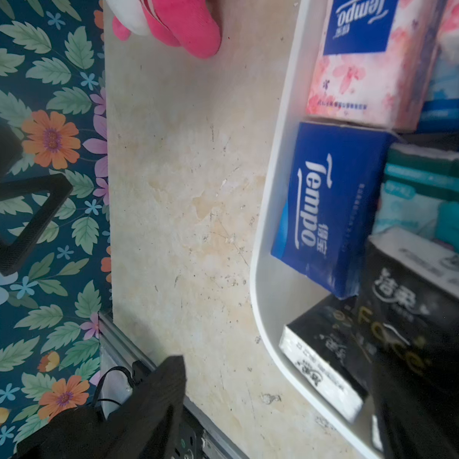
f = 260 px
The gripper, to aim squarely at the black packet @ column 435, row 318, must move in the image up.
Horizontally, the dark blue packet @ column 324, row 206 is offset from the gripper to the right.
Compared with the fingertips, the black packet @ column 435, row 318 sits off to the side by 47 mm right.
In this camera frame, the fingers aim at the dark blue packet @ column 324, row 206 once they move up.
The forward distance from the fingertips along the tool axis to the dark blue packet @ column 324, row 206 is 50 mm.
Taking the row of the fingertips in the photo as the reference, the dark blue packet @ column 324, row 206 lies above it.
